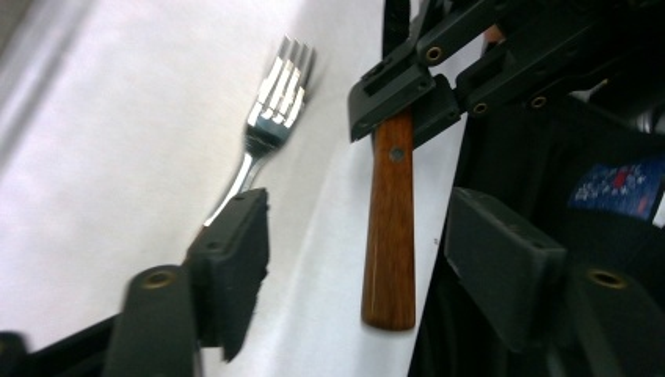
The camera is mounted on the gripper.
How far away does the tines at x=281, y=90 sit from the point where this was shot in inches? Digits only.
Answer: 7.5
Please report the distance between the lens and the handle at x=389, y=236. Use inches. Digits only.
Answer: 4.6
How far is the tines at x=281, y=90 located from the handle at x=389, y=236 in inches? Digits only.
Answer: 4.5
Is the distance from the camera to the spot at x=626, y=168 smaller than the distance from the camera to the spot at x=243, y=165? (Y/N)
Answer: N
